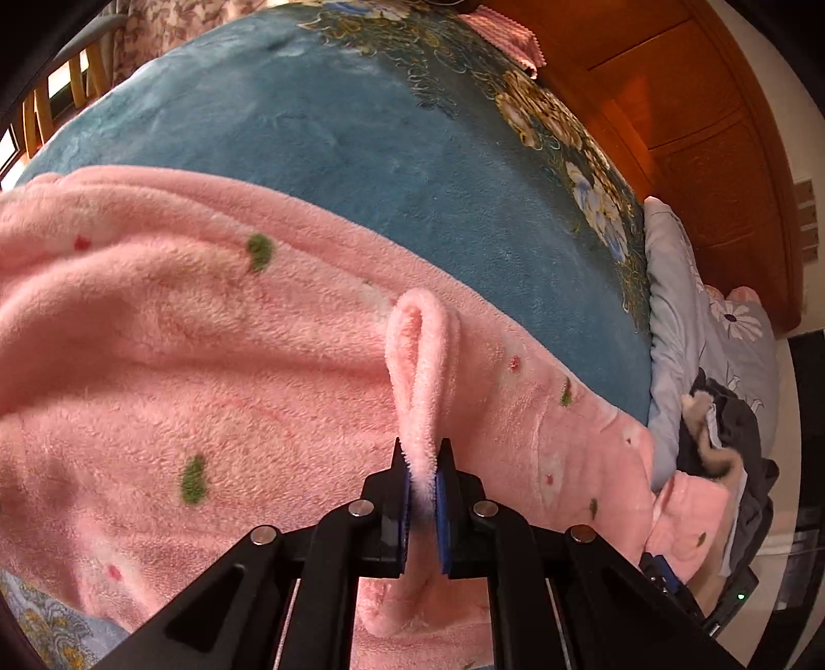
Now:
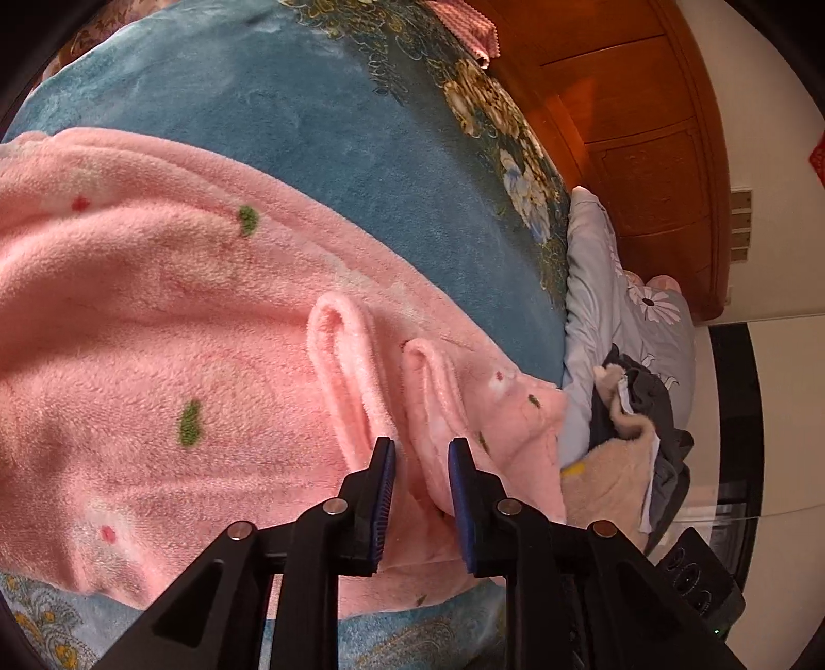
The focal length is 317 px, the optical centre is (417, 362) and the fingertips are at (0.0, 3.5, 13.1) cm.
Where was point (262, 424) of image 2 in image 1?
[278, 487]
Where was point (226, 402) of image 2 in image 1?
[236, 459]
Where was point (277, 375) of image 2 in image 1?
[304, 429]
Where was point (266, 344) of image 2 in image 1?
[293, 392]
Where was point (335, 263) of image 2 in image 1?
[374, 300]
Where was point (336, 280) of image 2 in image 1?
[375, 320]
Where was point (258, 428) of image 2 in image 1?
[274, 491]
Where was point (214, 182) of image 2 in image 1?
[227, 210]
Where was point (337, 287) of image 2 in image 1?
[377, 327]
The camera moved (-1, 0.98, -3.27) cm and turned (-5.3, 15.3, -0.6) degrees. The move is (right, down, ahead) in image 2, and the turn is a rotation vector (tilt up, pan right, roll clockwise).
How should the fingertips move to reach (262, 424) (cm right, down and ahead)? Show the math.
Same point in image 1: (278, 487)
Lens distortion: large, but it has little effect on this depth
Without the rotation = (278, 487) rotated by (5.3, -15.3, 0.6) degrees = (167, 470)
Disparity in x = 167 - 262 = -95 px
Pixels from centre = 167 - 417 = -250 px
Depth = (focal length * move right - pixels from centre * move ahead) / disparity = (317 * (-1) - (-250) * (-3.27)) / (-95) = (-317 - 817.5) / (-95) = -1134.5 / (-95) = 11.9 cm
Right of the camera: about -6.4 cm
Down from the camera: about 2.6 cm
From the fingertips = (right, down, depth) - fingertips = (-6.4, 2.6, 11.9) - (0.0, 3.5, 13.1) = (-6.4, -0.9, -1.2) cm
Between the fingers? no
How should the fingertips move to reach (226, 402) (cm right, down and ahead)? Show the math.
Same point in image 1: (236, 459)
Lens distortion: large, but it has little effect on this depth
Without the rotation = (236, 459) rotated by (5.3, -15.3, 0.6) degrees = (106, 443)
Disparity in x = 106 - 226 = -120 px
Pixels from centre = 106 - 417 = -311 px
Depth = (focal length * move right - pixels from centre * move ahead) / disparity = (317 * (-1) - (-311) * (-3.27)) / (-120) = (-317 - 1016.97) / (-120) = -1333.97 / (-120) = 11.1 cm
Right of the camera: about -7.8 cm
Down from the camera: about 1.6 cm
From the fingertips = (right, down, depth) - fingertips = (-7.8, 1.6, 11.1) - (0.0, 3.5, 13.1) = (-7.8, -1.9, -2.0) cm
Between the fingers? no
